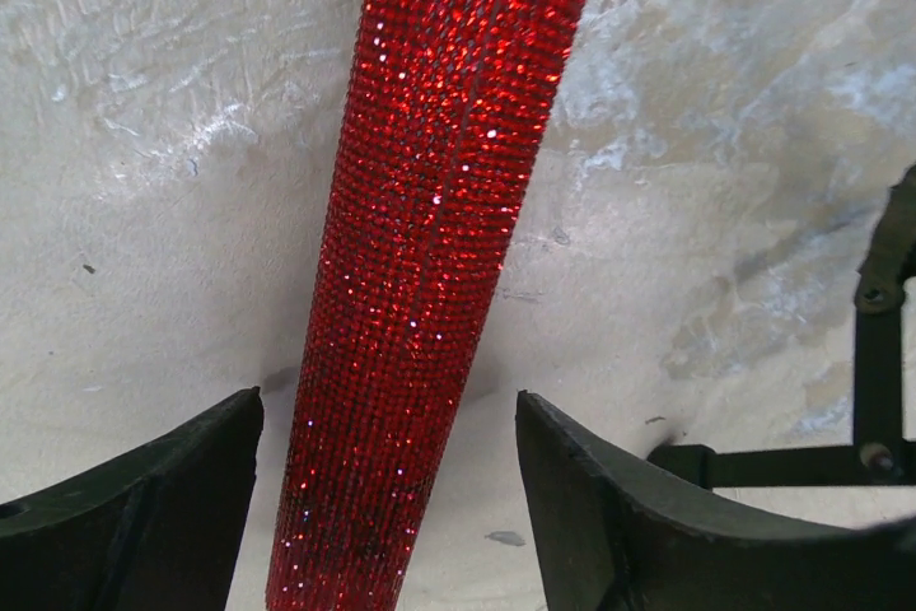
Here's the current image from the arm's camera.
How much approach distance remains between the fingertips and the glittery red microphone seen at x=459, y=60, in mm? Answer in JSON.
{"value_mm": 6}
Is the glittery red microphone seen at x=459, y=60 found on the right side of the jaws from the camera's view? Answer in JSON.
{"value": true}
